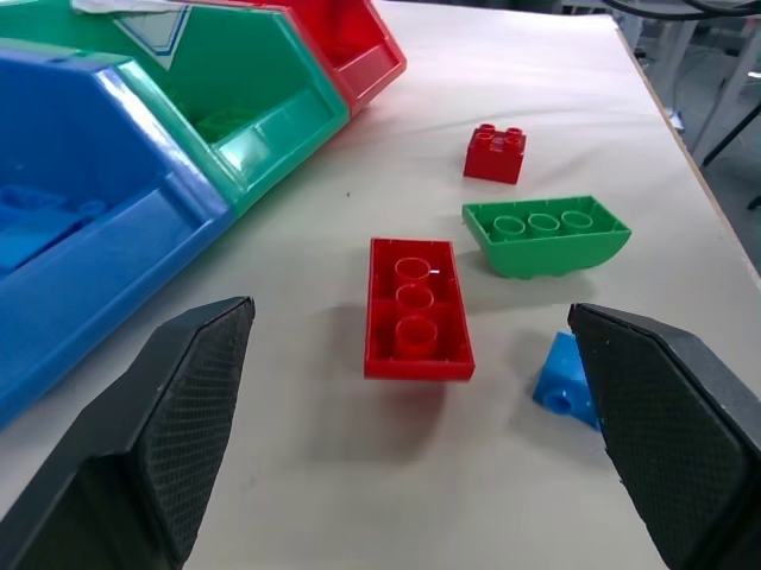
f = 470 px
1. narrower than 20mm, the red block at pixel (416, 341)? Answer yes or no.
no
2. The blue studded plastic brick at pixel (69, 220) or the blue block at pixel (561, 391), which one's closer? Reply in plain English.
Of the blue block at pixel (561, 391) and the blue studded plastic brick at pixel (69, 220), the shallower in depth is the blue block.
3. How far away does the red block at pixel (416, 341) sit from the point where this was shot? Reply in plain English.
The red block at pixel (416, 341) is at a depth of 0.150m.
